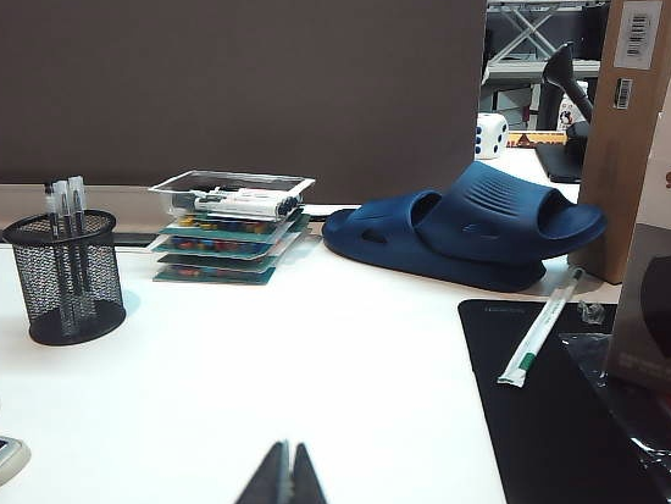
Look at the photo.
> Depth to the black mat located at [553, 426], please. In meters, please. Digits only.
0.381
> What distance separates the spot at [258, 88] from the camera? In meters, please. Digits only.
0.746
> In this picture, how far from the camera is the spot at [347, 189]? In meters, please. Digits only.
0.790
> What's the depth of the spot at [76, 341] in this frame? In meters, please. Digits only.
0.495
